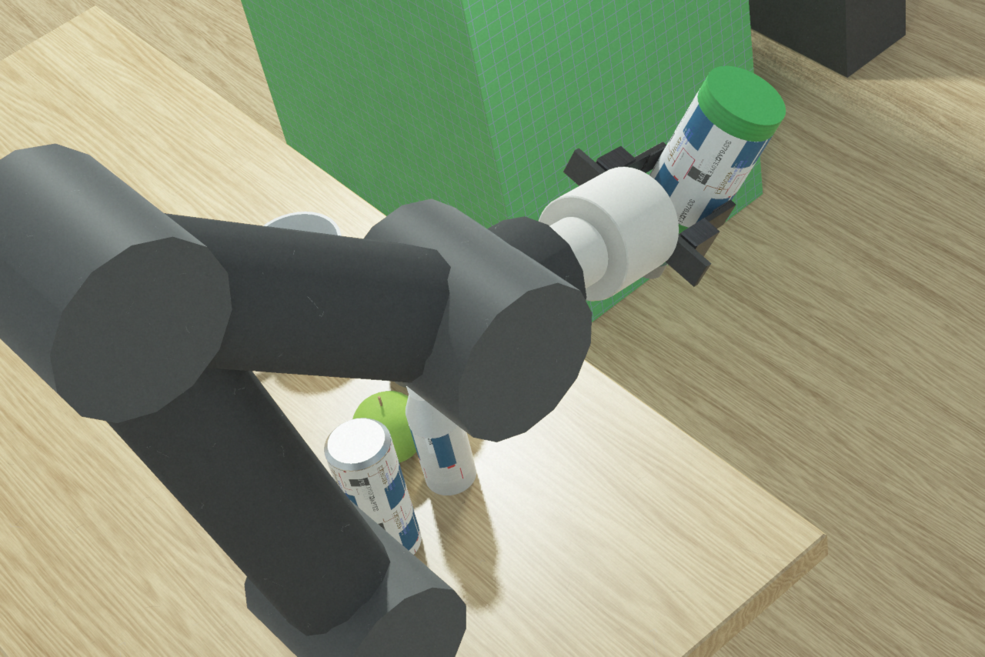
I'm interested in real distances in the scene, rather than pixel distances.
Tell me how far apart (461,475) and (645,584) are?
18.6 cm

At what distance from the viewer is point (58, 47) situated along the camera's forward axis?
2064 millimetres

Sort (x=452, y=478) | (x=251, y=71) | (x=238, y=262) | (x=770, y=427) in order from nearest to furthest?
(x=238, y=262) → (x=452, y=478) → (x=770, y=427) → (x=251, y=71)

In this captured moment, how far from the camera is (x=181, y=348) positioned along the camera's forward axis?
0.91 meters

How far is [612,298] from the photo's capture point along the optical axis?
2.71 metres

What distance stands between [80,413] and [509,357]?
0.25 meters

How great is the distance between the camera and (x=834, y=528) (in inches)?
93.70

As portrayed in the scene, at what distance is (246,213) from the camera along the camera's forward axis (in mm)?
1805

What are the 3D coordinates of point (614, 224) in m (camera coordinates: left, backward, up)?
(-0.076, -1.123, 0.065)

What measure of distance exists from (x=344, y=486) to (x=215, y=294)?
504mm

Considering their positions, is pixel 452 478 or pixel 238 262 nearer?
pixel 238 262

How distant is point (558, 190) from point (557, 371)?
1468 mm

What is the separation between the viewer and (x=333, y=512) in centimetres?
109.6

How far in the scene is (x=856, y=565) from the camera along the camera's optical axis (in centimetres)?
233.4

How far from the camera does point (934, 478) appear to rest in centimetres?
240.9

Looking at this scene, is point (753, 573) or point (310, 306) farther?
point (753, 573)

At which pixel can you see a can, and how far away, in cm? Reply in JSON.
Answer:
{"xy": [373, 477], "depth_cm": 138.2}

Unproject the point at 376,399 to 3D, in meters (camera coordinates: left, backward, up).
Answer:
(0.098, -1.519, -0.060)
